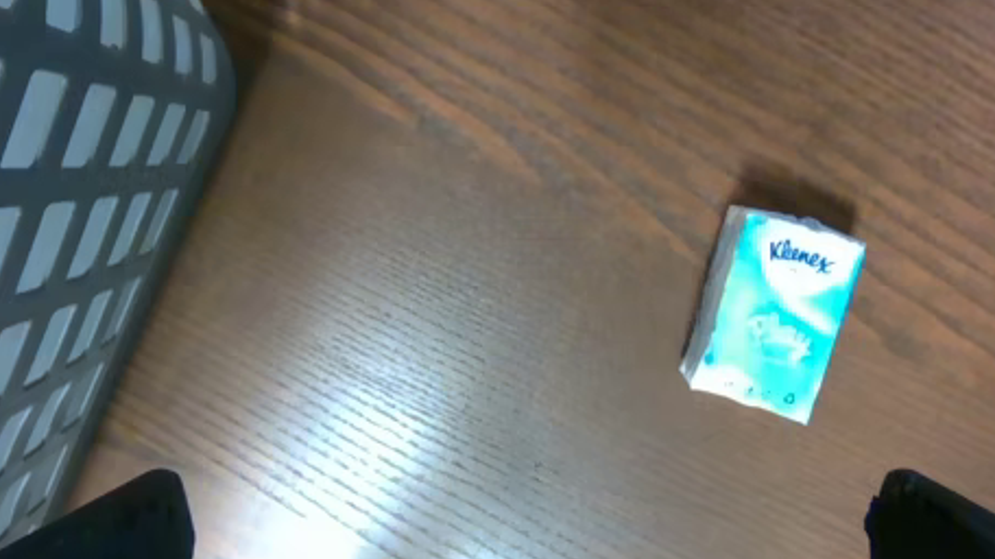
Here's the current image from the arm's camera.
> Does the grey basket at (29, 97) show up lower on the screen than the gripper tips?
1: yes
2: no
2
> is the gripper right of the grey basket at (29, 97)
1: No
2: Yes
2
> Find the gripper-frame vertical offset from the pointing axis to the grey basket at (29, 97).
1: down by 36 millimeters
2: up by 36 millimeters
2
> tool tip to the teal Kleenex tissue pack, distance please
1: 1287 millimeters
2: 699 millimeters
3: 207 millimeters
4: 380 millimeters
3
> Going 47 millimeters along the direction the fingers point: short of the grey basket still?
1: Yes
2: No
1
